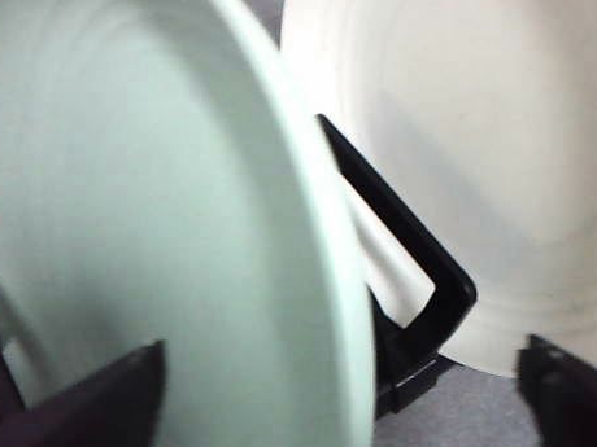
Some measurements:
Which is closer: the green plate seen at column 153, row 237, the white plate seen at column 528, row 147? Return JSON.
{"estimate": "green plate"}
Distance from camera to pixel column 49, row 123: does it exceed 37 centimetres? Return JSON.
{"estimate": false}
